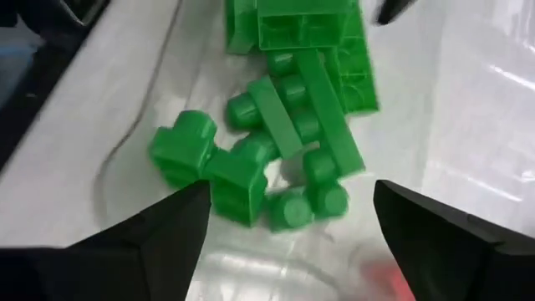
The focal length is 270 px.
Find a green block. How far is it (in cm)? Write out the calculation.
Pixel: (180, 149)
Opposite edges: (158, 168), (216, 127)
Apparent span = sqrt((216 - 158)^2 + (168 - 127)^2) = 71 px
Physical span ≈ 4.3 cm
Depth = focal length * physical span / apparent span = 270 * 4.3 / 71 = 16.4 cm
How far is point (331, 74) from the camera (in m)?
0.204
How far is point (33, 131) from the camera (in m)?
0.194
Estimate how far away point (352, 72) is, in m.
0.209
